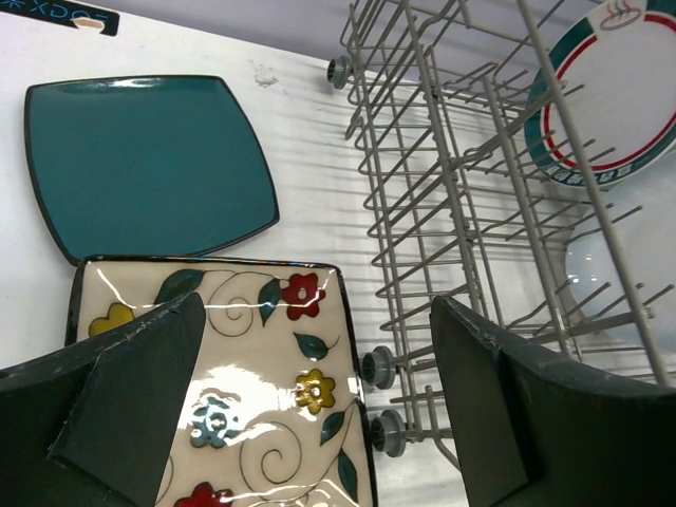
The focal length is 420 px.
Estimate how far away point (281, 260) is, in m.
0.380
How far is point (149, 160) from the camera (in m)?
0.357
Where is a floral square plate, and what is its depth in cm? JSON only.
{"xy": [270, 432], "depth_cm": 30.7}
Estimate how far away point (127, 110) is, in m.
0.365
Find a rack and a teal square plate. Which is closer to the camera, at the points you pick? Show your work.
Rack: at (458, 161), depth ≈ 26.3 cm
Teal square plate: at (149, 166), depth ≈ 35.5 cm
Compare the depths: 26.3 < 35.5
Closer to the camera: rack
